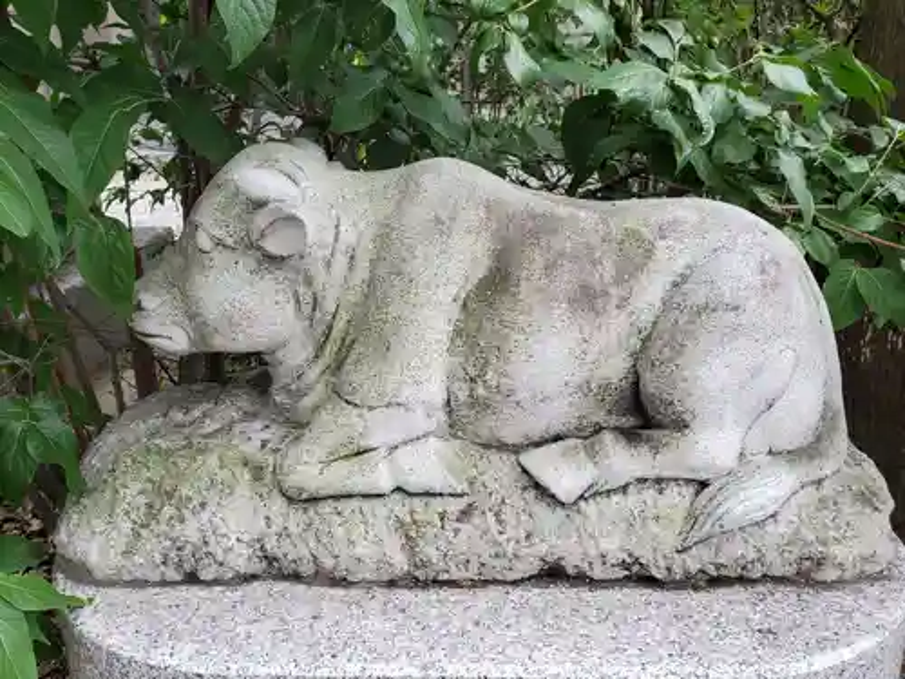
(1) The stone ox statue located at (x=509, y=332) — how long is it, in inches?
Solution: 31.1
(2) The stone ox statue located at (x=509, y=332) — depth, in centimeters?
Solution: 182.6
